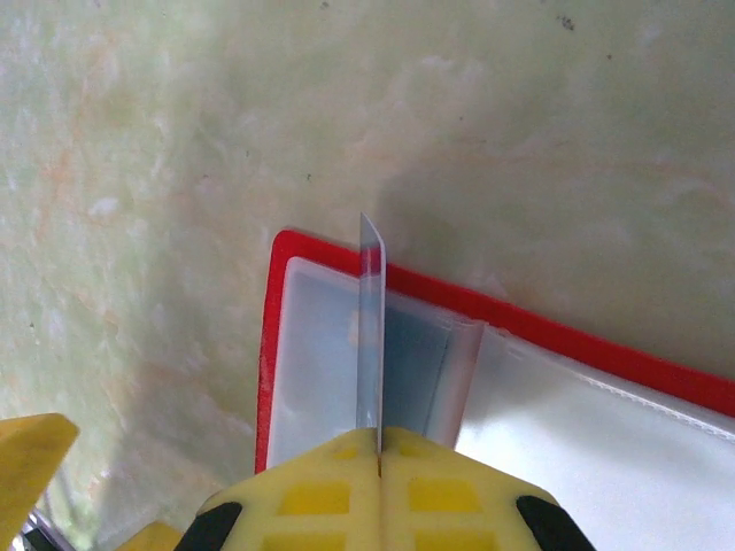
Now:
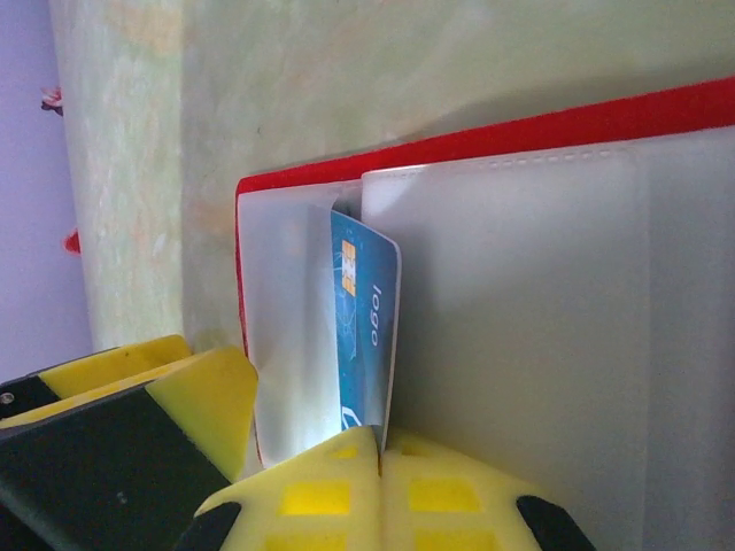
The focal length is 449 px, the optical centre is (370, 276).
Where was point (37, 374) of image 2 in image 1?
out of view
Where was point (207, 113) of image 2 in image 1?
[220, 110]
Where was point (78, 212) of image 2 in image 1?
out of view
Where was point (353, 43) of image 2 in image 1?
[470, 170]
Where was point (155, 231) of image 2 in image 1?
[99, 189]
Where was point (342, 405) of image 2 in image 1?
hidden
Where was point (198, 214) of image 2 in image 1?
[185, 209]
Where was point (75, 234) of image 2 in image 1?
out of view
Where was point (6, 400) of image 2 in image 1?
out of view
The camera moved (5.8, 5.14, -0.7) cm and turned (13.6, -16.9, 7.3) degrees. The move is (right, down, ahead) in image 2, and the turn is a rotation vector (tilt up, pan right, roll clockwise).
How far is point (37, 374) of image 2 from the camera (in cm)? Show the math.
Same point in image 1: out of view, so can't triangulate
Depth: about 19.3 cm
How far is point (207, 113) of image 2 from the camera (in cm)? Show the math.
Same point in image 1: (220, 110)
Lens distortion: small
With the camera's turn undone = (220, 110) rotated by (-13.6, 16.9, -7.3) degrees = (351, 239)
Shift in x = 351 - 207 = 144 px
Pixels from centre = 351 - 370 = -19 px
Depth = (focal length * move right - pixels from centre * move ahead) / shift = (449 * 5.8 - (-19) * (-0.7)) / 144 = (2604.2 - 13.3) / 144 = 2590.9 / 144 = 18.0 cm
